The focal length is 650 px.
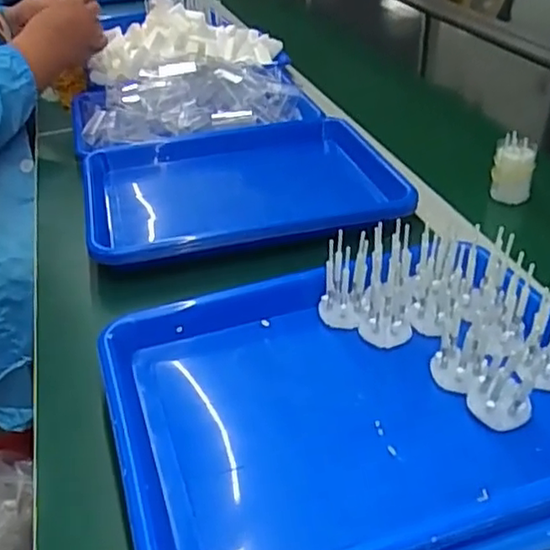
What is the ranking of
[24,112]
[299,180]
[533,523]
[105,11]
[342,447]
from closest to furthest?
[533,523] → [342,447] → [299,180] → [24,112] → [105,11]

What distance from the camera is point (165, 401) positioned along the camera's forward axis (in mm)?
473

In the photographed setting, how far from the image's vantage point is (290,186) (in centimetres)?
75.9

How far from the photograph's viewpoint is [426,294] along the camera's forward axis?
515 millimetres

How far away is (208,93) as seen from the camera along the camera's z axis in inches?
34.67

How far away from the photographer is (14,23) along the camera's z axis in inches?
41.40

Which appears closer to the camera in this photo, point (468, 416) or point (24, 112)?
point (468, 416)

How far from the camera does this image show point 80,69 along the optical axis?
40.87 inches

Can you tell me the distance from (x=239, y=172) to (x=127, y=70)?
333mm

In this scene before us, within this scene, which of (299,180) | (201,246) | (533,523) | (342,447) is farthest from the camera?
(299,180)

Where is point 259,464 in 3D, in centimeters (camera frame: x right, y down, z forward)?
(-1.0, 12.1, 41.5)

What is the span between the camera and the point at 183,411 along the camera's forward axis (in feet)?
1.547

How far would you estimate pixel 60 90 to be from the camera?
42.16 inches

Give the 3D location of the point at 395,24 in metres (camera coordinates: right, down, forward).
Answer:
(0.423, -0.885, 2.292)

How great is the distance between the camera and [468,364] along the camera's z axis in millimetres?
454

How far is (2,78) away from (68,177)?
152mm

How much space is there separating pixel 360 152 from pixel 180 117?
265 millimetres

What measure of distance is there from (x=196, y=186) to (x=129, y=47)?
1.347ft

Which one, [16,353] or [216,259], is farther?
[16,353]

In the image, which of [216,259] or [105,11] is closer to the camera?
[216,259]

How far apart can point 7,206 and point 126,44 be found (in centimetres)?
34.6

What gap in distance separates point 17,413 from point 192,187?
0.523 meters

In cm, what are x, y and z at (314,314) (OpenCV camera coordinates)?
(3.1, 3.2, 53.2)
